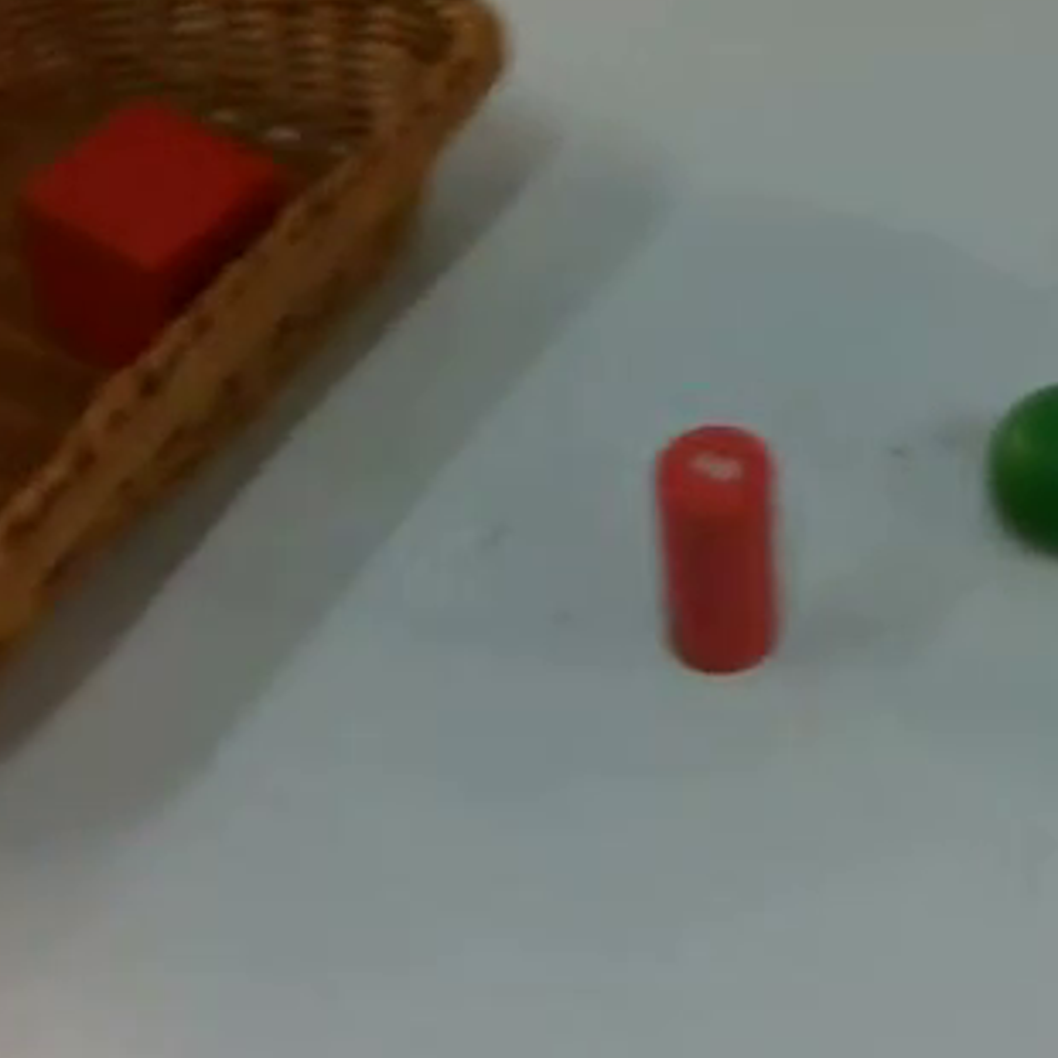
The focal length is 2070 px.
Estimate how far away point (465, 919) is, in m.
0.476
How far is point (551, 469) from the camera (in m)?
0.575
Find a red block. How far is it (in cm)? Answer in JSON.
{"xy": [138, 216], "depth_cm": 54.9}
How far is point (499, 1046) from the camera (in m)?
0.454
